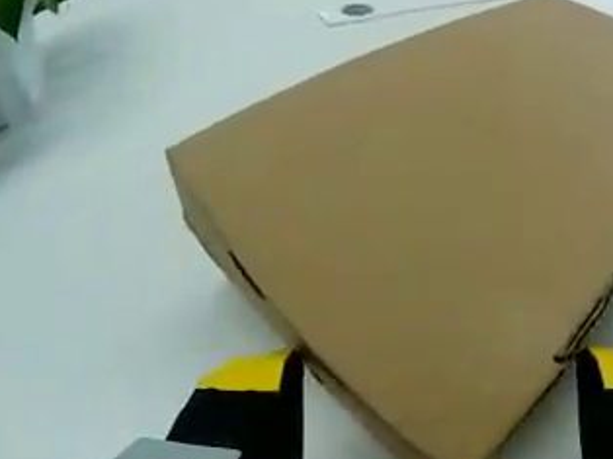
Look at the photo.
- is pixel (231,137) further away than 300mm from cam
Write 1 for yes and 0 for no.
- 0
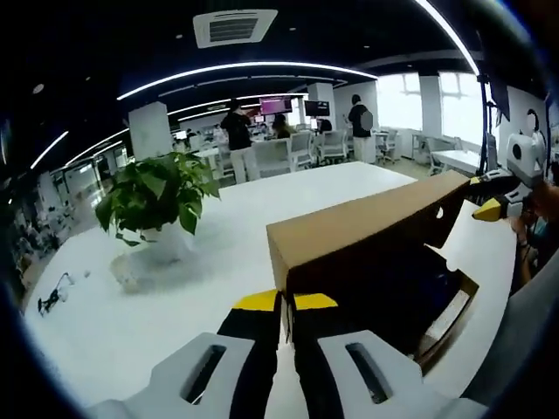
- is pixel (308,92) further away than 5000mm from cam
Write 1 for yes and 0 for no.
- 1
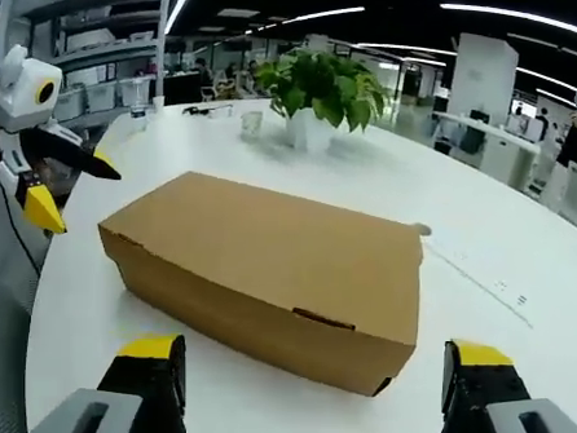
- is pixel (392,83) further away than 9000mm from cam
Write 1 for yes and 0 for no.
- 0
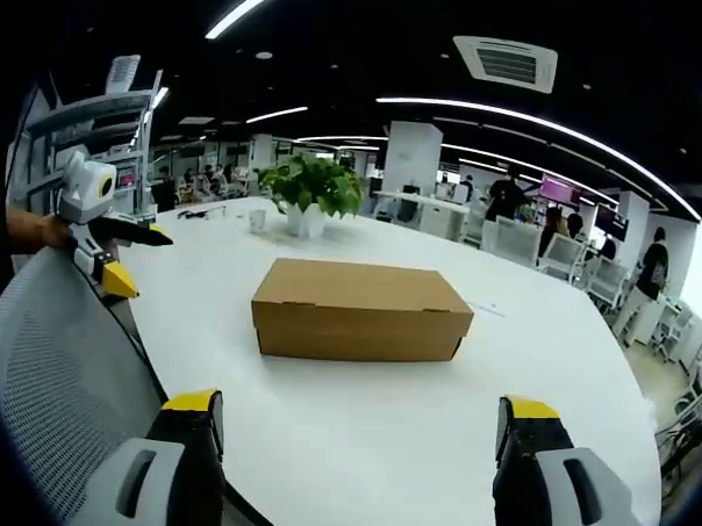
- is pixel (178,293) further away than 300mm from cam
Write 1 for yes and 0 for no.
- 1
